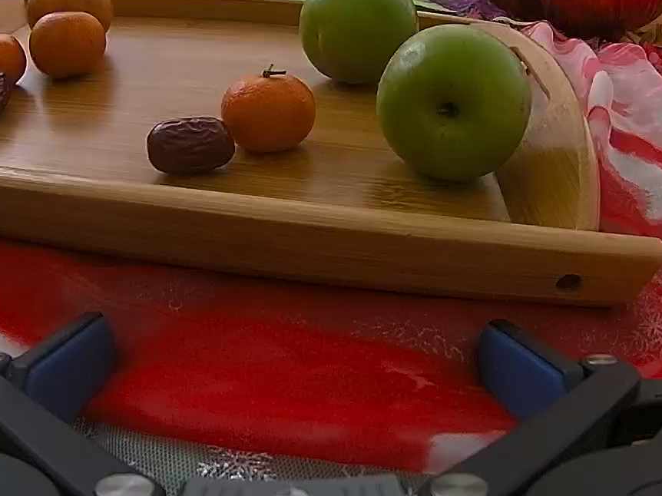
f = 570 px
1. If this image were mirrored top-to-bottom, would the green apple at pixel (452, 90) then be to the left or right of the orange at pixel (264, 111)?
Right
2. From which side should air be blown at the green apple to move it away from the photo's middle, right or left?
Left
